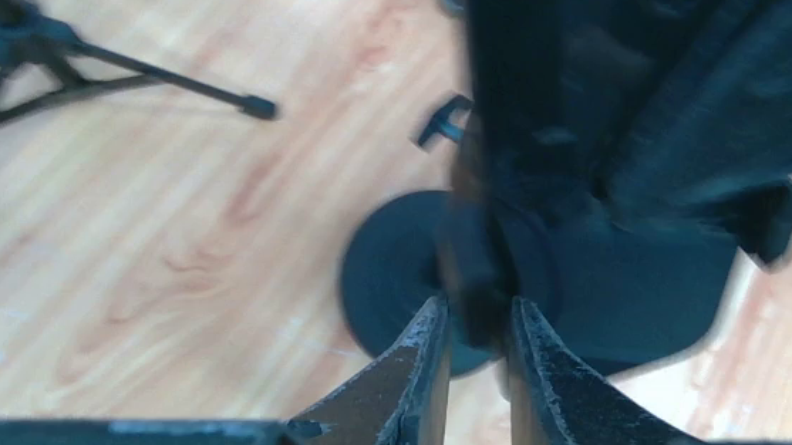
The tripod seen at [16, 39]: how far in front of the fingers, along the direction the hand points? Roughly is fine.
0.17 meters

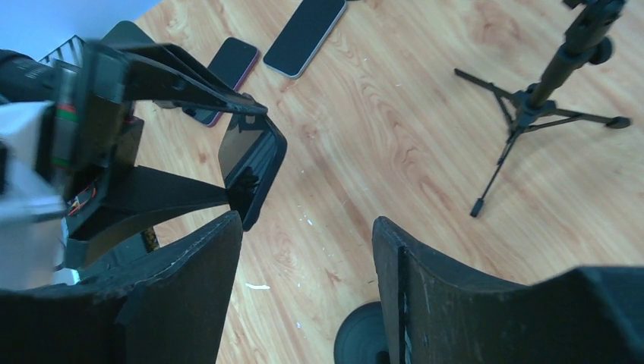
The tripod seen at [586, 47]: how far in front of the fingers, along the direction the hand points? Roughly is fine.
0.13 meters

